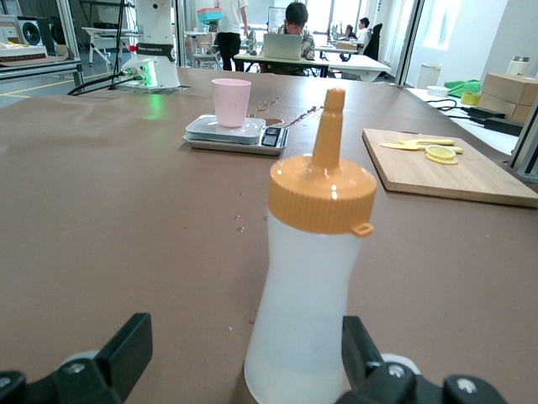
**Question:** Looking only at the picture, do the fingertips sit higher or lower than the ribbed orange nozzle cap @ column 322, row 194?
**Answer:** Lower.

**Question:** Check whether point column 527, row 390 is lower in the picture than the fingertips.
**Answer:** Yes.

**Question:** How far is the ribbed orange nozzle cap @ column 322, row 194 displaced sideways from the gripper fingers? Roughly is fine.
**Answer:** 3 centimeters to the right.

